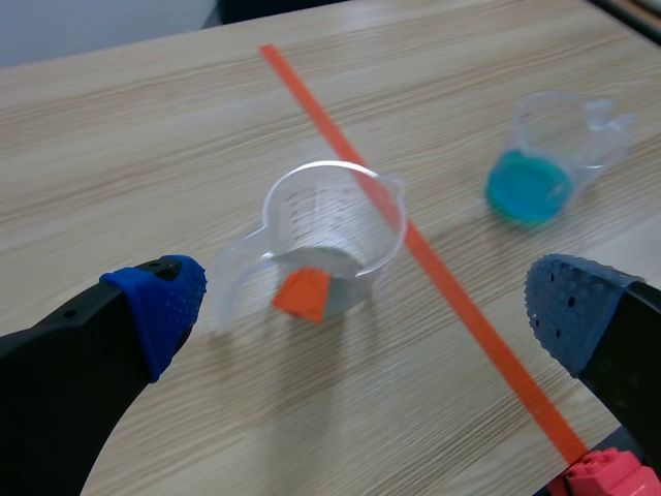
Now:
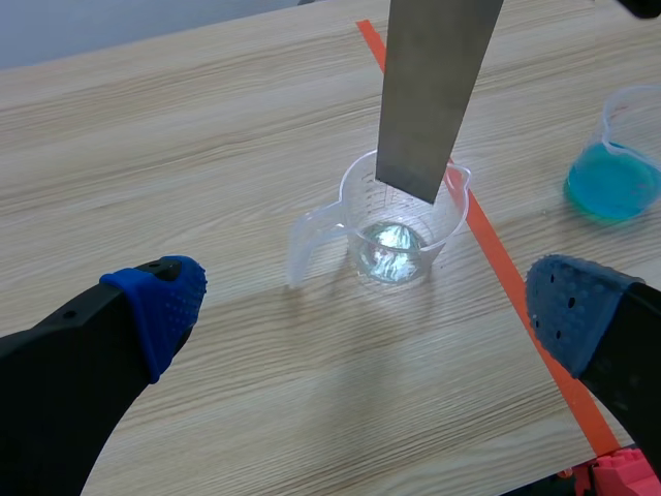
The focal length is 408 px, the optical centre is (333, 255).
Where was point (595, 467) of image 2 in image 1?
[570, 477]
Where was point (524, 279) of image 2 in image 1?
[466, 290]
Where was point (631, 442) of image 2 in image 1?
[596, 443]
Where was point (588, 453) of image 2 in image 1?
[560, 463]
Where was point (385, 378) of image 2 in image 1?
[340, 422]
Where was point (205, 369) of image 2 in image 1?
[117, 452]
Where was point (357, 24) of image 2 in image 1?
[260, 48]
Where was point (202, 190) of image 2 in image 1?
[98, 233]
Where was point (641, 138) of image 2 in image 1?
[546, 143]
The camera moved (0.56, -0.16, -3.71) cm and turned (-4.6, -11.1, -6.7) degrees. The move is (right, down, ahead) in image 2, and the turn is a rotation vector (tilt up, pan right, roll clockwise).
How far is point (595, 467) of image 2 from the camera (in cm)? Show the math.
Same point in image 1: (570, 477)
Lens distortion: small
Corrected for the turn = (570, 477) rotated by (4.6, 11.1, 6.7) degrees = (646, 496)
Shift in x = 646 − 595 = 51 px
Pixels from centre = 646 − 333 = 313 px
Depth = (focal length × move right − pixels from centre × move ahead) ÷ shift = (408 × 0.56 − 313 × (-3.71)) ÷ 51 = (228.48 − (-1161.23)) ÷ 51 = 1389.71 ÷ 51 = 27.2 cm
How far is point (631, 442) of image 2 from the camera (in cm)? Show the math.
Same point in image 1: (596, 443)
Lens distortion: small
Corrected for the turn = (596, 443) rotated by (4.6, 11.1, 6.7) degrees = (685, 467)
Shift in x = 685 − 631 = 54 px
Pixels from centre = 685 − 333 = 352 px
Depth = (focal length × move right − pixels from centre × move ahead) ÷ shift = (408 × 0.56 − 352 × (-3.71)) ÷ 54 = (228.48 − (-1305.92)) ÷ 54 = 1534.4 ÷ 54 = 28.4 cm
